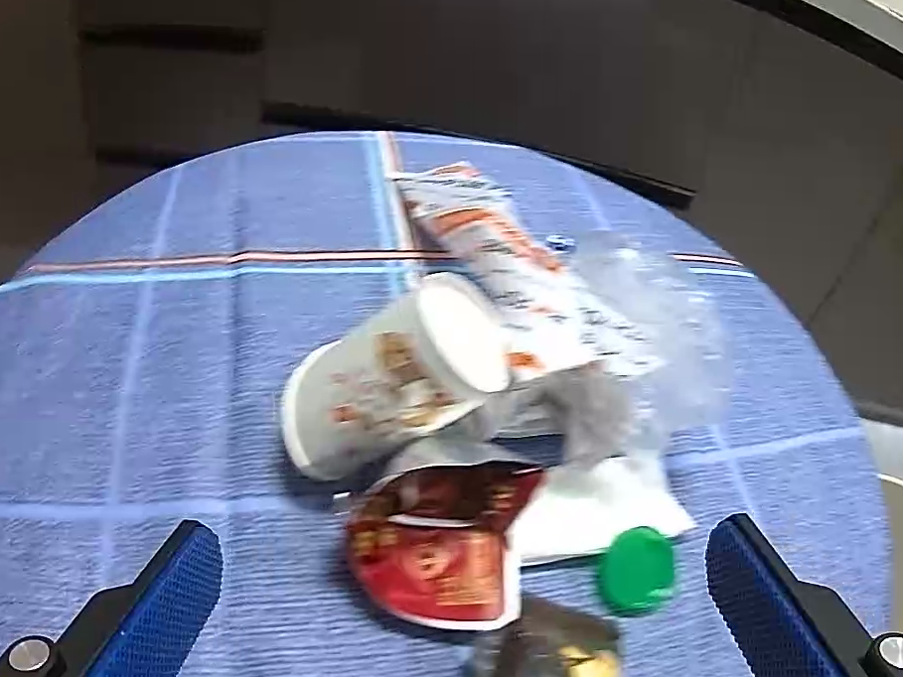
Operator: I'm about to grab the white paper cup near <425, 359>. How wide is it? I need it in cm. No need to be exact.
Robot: About 5 cm across.
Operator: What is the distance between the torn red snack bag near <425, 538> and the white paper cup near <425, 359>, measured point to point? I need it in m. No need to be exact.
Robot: roughly 0.07 m
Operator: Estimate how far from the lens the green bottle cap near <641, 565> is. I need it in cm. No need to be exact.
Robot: Somewhere near 25 cm.
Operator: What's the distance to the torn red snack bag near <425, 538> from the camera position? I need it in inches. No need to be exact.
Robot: Somewhere near 9 in.
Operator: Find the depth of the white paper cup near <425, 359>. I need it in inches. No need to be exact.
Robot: 9 in from the camera.
